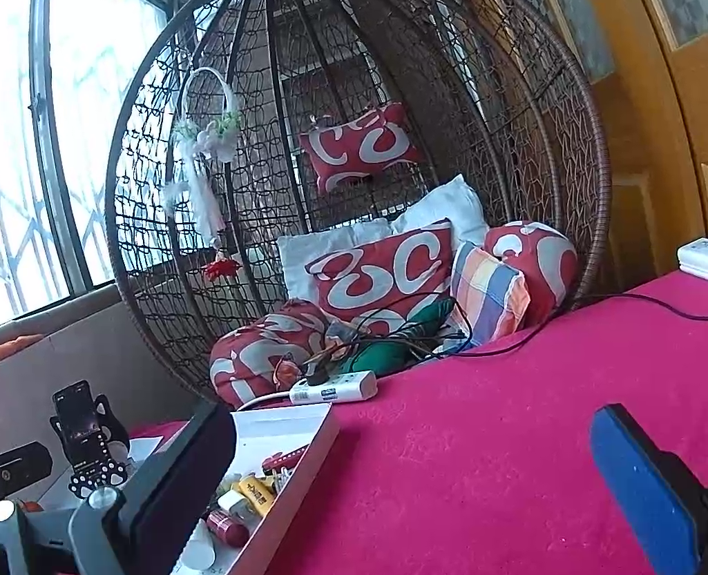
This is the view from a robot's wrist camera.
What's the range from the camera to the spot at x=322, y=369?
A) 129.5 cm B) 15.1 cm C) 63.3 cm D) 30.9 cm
C
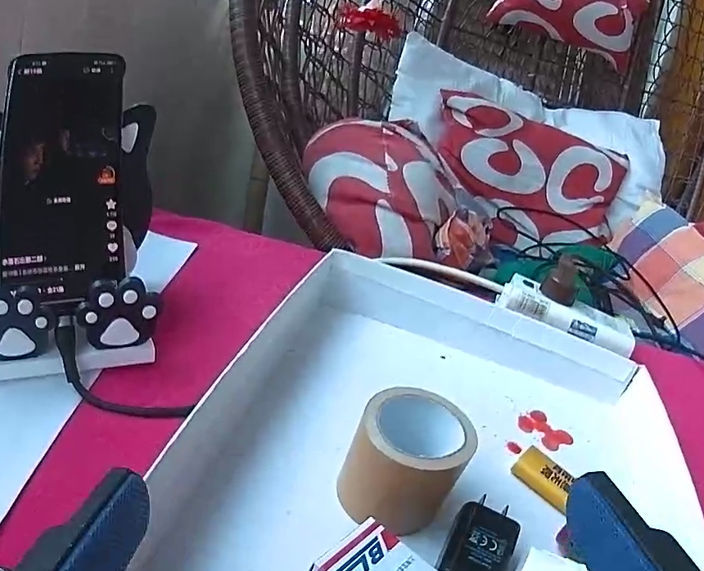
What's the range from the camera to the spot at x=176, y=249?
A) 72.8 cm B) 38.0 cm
B
